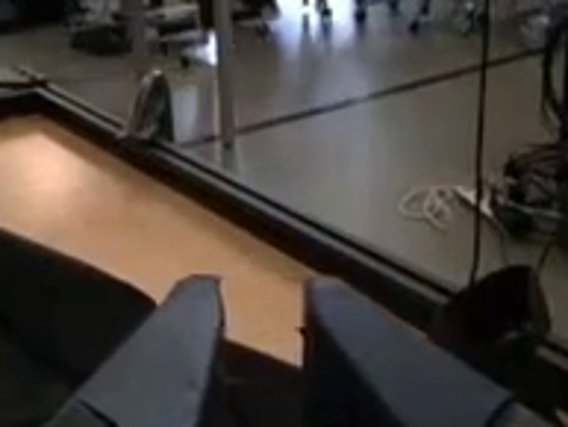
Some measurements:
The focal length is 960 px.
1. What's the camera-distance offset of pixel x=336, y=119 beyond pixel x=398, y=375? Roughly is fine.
360 cm
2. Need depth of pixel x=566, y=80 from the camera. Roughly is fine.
296 cm
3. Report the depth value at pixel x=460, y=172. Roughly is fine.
320 cm
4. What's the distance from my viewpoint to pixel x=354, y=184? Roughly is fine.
312 cm
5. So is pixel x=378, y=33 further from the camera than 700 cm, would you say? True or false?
False
